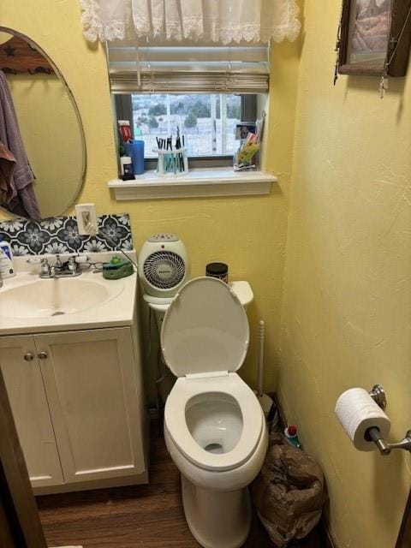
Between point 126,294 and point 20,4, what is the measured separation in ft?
3.44

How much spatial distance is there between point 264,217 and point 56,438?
1.21m

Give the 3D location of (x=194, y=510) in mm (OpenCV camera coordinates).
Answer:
(-41, 907, 1616)

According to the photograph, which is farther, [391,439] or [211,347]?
[211,347]

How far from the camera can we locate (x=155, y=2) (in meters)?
1.41

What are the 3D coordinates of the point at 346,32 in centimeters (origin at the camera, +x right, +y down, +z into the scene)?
(36, -62, 108)

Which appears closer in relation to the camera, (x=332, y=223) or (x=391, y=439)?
(x=391, y=439)

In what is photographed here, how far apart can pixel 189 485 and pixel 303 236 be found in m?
1.09

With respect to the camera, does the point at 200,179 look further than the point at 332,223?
Yes

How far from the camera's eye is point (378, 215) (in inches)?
40.4

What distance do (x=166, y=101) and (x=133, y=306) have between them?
892 millimetres

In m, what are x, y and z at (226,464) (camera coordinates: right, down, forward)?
(0.07, 0.60, 1.33)

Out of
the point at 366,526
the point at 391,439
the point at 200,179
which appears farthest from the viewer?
the point at 200,179

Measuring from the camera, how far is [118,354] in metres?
1.48

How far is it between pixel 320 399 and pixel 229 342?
1.35 ft

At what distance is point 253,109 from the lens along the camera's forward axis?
1840mm

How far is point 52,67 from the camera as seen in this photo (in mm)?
1505

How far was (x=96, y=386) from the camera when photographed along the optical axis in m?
1.53

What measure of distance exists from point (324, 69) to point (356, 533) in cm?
144

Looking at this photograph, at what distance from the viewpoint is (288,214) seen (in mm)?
1825

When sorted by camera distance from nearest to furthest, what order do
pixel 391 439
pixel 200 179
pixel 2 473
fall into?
pixel 2 473 < pixel 391 439 < pixel 200 179

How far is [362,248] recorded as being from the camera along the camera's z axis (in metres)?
1.12

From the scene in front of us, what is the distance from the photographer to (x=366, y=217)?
1.09 m
